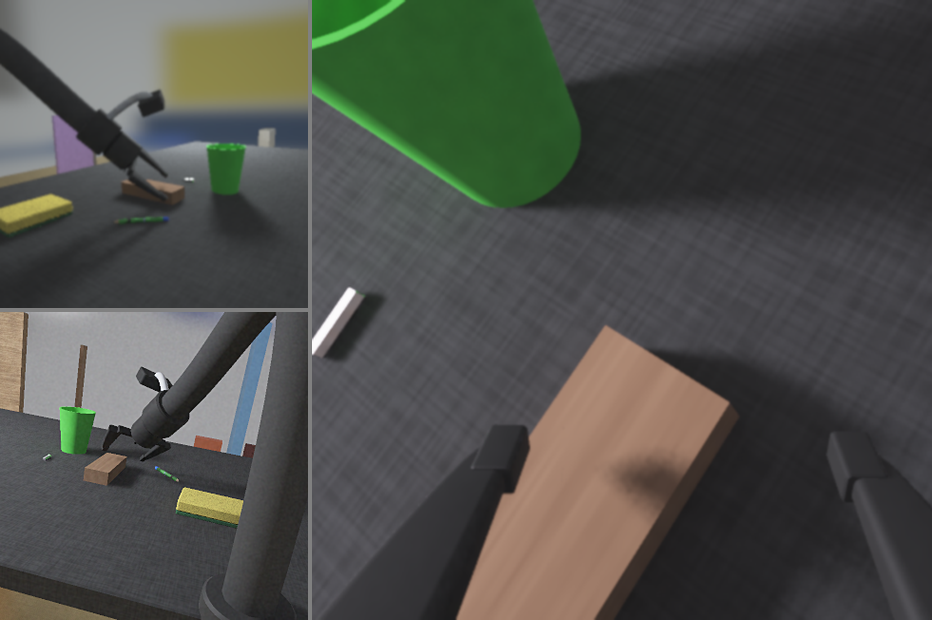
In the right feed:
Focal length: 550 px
**Does the block at (598, 487) fall at a range of less than 0.1 m from the camera?**
No.

**So is the cup at (435, 84) further from the camera than 0.3 m, would you say?**
No.

**Is the camera closer to the surface at (471, 211) than to the surface at (659, 554)?**
No.

